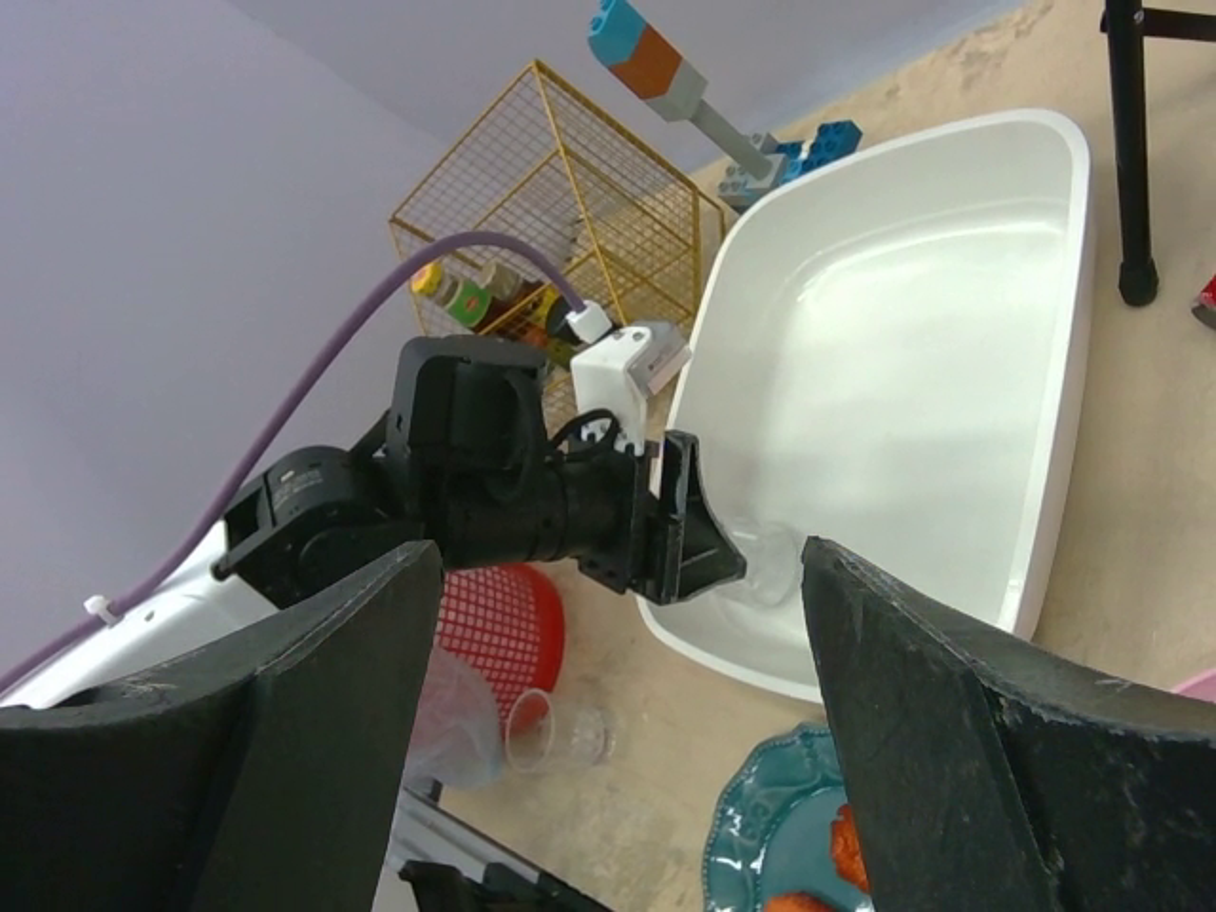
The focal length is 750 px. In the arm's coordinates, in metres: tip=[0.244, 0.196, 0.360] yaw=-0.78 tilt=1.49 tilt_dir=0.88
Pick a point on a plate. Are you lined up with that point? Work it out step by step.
Plate: pixel (770, 835)
Where the gripper would land if lowered straight down: (1183, 773)
Error right in the image ≈ -0.231 m
Error up in the image ≈ -0.007 m
Image right, in the arm's axes = (cos(yaw), sin(yaw)) = (cos(-0.78), sin(-0.78)) = (0.711, -0.703)
Image up, in the arm's axes = (-sin(yaw), cos(yaw)) = (0.703, 0.711)
Move = error right · image right + error up · image up = -0.231 · (0.711, -0.703) + (-0.007) · (0.703, 0.711) = (-0.169, 0.157) m
Target = tip + move = (0.244, 0.196) + (-0.169, 0.157) = (0.075, 0.353) m
Distance to move = √((-0.169)² + 0.157²) = 0.231 m
Lined up (within 0.02 m)? 0.231 ≥ 0.02, so no
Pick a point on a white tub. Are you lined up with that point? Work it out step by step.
White tub: pixel (884, 379)
Where the gripper would land if lowered straight down: (1183, 773)
Error right in the image ≈ -0.086 m
Error up in the image ≈ 0.275 m
Image right, in the arm's axes = (cos(yaw), sin(yaw)) = (cos(-0.78), sin(-0.78)) = (0.711, -0.703)
Image up, in the arm's axes = (-sin(yaw), cos(yaw)) = (0.703, 0.711)
Move = error right · image right + error up · image up = -0.086 · (0.711, -0.703) + 0.275 · (0.703, 0.711) = (0.132, 0.256) m
Target = tip + move = (0.244, 0.196) + (0.132, 0.256) = (0.376, 0.452) m
Distance to move = √(0.132² + 0.256²) = 0.288 m
Lined up (within 0.02 m)? 0.288 ≥ 0.02, so no
